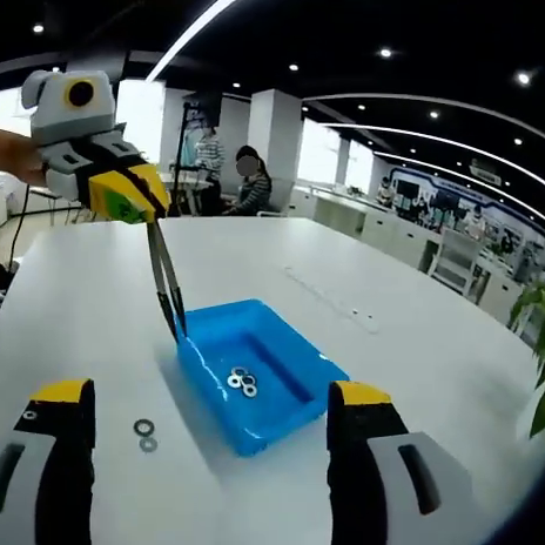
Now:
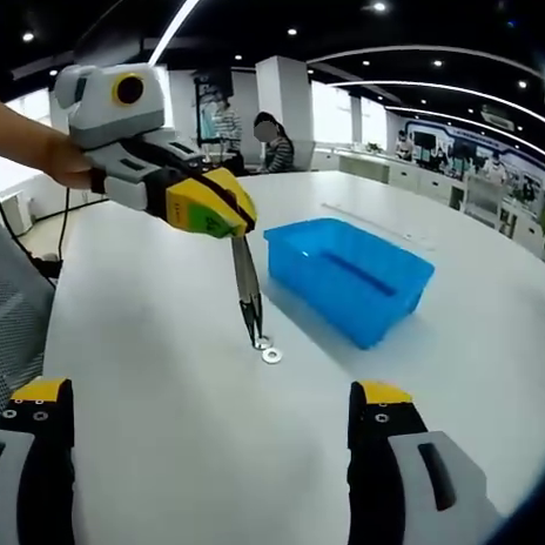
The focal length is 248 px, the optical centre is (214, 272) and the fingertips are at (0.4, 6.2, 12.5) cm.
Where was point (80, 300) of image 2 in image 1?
[16, 326]
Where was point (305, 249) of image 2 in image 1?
[225, 333]
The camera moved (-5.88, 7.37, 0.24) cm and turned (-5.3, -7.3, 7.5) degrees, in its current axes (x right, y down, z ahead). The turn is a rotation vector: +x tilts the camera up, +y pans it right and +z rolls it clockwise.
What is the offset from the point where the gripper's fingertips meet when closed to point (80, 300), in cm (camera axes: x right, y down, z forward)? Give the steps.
In image 1: (16, 326)
Lens distortion: too large to triangulate
Depth by eye ~ 26.8 cm
Right of the camera ~ -16.1 cm
Down from the camera ~ 3.3 cm
Offset = (right, down, depth) - fingertips = (-16.1, 3.3, 26.8) - (0.4, 6.2, 12.5) = (-16.5, -2.9, 14.3) cm
Between the fingers? no
